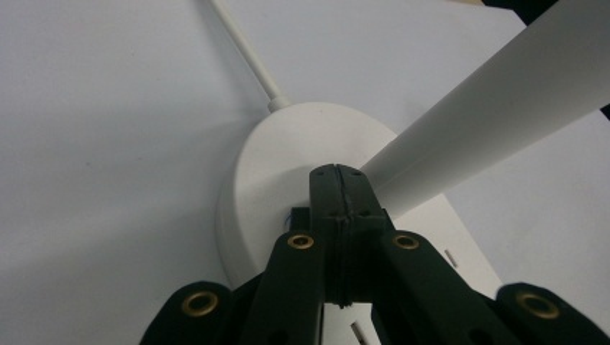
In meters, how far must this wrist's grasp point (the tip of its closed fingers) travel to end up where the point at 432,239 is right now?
0.051

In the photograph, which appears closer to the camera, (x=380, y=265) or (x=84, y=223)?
(x=380, y=265)

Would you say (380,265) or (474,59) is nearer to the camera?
(380,265)

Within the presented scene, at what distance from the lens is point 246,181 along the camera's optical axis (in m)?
0.106

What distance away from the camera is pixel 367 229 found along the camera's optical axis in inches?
2.89

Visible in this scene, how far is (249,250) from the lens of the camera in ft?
0.314

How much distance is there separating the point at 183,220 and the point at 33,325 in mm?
50

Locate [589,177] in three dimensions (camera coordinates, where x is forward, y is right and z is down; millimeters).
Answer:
(305, 280, 5)

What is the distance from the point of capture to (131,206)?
4.49 inches

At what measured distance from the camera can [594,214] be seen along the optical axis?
0.274 m

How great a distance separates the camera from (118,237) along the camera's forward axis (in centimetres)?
10.8

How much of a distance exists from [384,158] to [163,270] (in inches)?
3.33

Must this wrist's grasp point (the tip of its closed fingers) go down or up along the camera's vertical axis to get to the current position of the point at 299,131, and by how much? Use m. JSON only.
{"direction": "up", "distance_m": 0.024}

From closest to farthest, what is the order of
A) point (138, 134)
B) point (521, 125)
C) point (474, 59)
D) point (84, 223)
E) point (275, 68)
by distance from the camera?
point (521, 125)
point (84, 223)
point (138, 134)
point (275, 68)
point (474, 59)

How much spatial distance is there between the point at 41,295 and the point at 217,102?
0.327 ft

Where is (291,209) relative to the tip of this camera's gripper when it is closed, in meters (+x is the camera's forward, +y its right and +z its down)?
(-0.007, -0.014, 0.005)

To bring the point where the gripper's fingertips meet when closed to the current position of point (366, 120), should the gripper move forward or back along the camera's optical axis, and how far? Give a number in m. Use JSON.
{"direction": "forward", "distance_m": 0.033}

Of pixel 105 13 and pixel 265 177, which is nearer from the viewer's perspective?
pixel 265 177

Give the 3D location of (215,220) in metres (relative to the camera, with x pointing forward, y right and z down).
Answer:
(0.125, -0.036, 0.019)

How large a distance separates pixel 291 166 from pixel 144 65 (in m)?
0.088

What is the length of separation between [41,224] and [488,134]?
13.3 cm

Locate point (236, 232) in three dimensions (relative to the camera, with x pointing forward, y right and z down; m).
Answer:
(0.100, -0.022, 0.019)

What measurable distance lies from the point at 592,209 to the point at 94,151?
0.374 metres

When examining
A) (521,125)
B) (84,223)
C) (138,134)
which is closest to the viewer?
(521,125)

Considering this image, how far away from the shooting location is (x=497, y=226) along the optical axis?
0.204m

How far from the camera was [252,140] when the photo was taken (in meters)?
0.114

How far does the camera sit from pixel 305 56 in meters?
0.199
